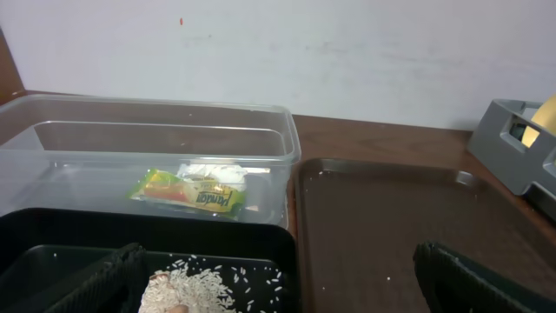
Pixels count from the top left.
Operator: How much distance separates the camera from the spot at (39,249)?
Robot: 10.7in
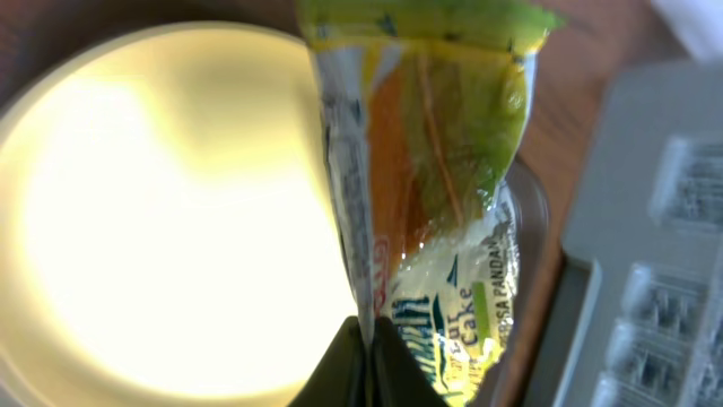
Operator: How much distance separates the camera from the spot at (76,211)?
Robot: 5.6in
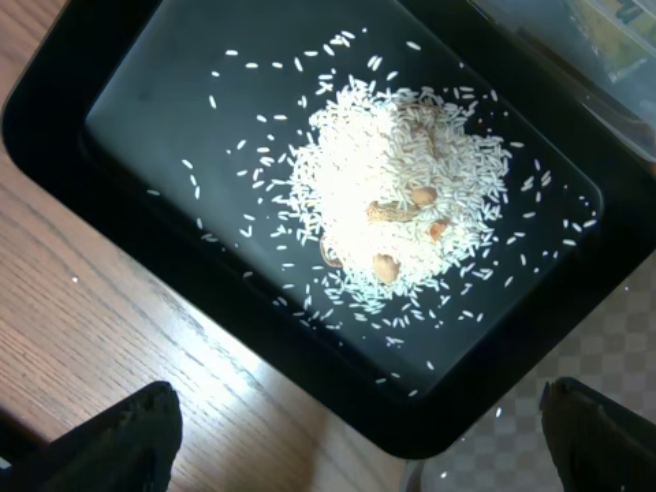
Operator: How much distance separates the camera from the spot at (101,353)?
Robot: 11.1in
